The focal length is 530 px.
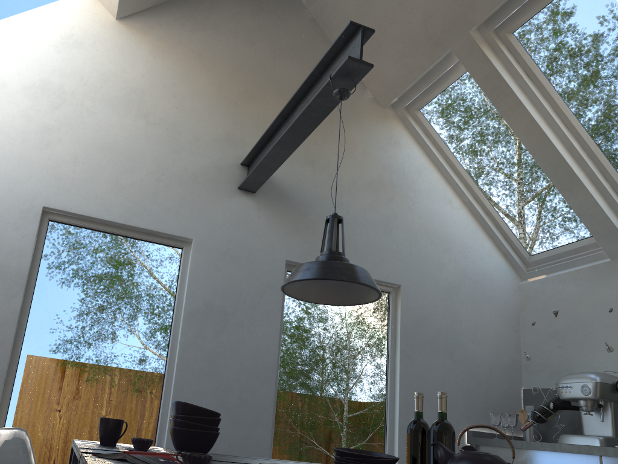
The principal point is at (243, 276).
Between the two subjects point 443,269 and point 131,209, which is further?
point 443,269

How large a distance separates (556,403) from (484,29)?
252 centimetres

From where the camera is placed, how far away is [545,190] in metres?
4.01

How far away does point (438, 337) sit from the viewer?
13.5ft

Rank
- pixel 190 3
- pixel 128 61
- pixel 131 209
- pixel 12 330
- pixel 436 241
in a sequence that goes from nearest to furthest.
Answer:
pixel 12 330, pixel 131 209, pixel 128 61, pixel 190 3, pixel 436 241

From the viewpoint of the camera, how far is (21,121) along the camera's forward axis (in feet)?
11.2

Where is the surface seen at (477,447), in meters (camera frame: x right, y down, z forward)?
(1.71, 1.26, 3.90)

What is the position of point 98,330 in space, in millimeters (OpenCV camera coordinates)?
(-932, 342, 3363)

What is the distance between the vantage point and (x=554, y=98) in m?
3.54

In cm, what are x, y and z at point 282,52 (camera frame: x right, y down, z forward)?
(33, -181, 425)

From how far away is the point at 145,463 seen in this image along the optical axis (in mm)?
1483

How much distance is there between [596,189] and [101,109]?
3.43m

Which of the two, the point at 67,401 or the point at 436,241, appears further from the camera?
the point at 436,241

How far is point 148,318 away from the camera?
3.49 metres

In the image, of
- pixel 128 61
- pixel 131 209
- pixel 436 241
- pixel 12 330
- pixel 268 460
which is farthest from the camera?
pixel 436 241

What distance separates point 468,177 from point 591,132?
102cm

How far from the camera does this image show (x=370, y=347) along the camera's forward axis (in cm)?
398

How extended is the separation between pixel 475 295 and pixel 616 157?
1381mm

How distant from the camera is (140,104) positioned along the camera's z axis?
3.72 meters

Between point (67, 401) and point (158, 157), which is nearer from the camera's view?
point (67, 401)

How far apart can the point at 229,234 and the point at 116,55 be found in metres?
1.50

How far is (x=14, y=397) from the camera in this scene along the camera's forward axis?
3115 mm

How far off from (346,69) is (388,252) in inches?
77.0
